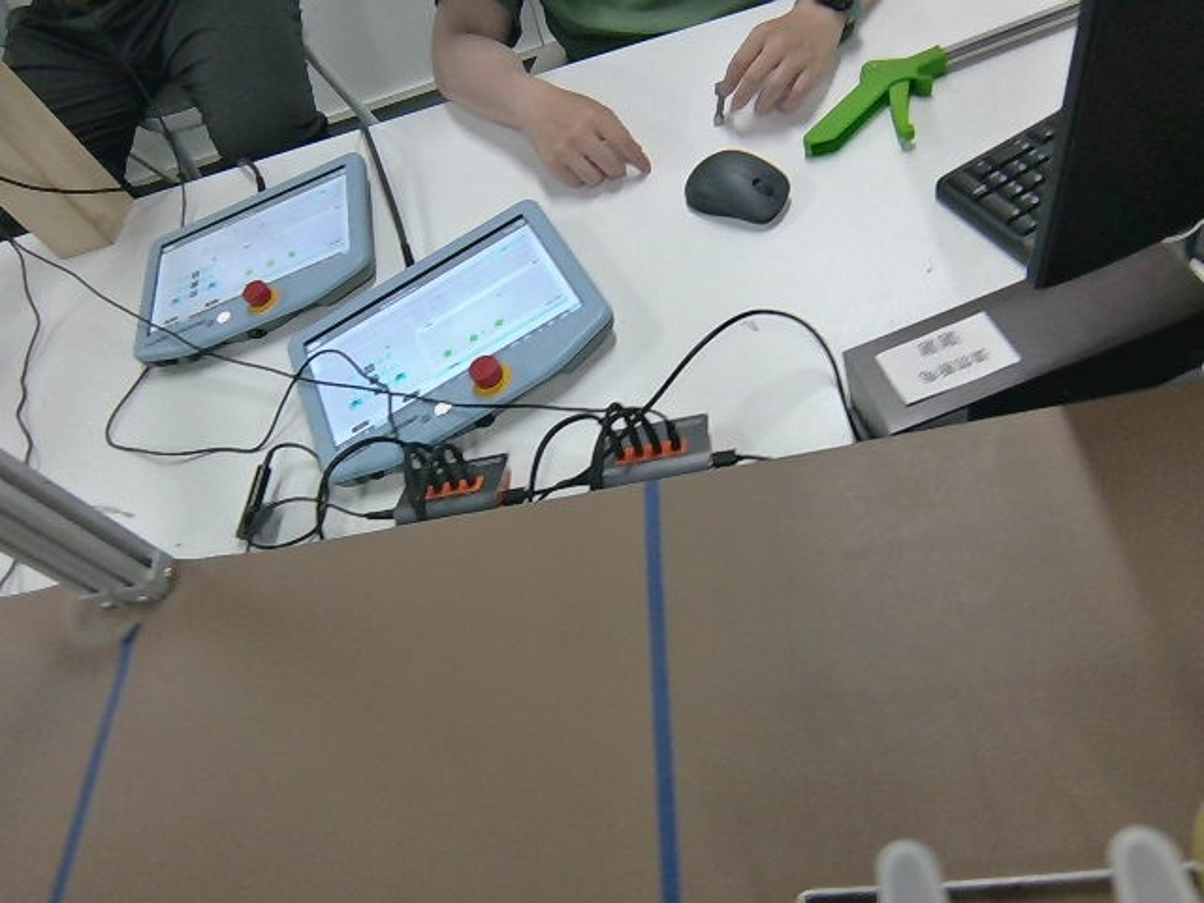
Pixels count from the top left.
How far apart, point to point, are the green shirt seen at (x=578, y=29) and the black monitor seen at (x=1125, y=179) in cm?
85.3 centimetres.
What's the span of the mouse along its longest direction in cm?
9.6 centimetres.
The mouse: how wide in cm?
6.3 centimetres.
